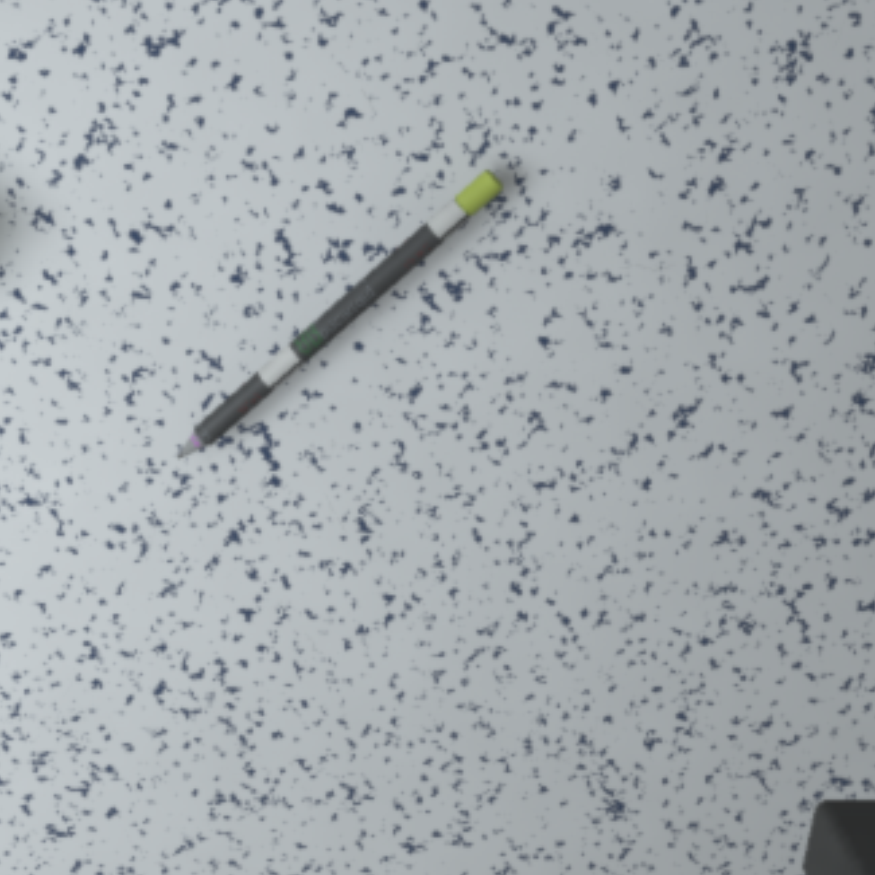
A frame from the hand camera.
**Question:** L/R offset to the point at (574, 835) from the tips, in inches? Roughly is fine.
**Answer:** About 3 in to the right.

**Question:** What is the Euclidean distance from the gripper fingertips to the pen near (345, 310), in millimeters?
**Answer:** I'd put it at 199 mm.

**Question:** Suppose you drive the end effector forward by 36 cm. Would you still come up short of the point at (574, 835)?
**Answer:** No.

